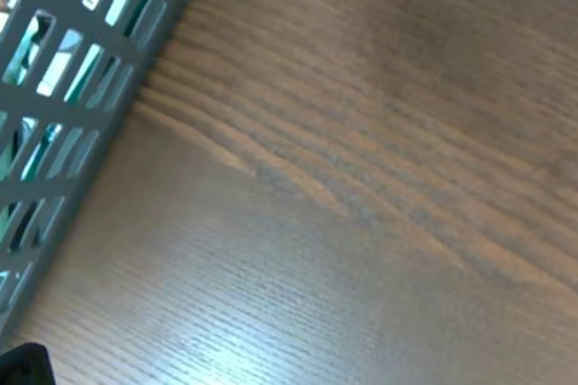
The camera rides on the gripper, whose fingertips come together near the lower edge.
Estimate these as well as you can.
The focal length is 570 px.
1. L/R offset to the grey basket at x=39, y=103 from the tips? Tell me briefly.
0.116 m to the left.
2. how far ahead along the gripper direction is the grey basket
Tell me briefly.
The grey basket is 0.141 m ahead.
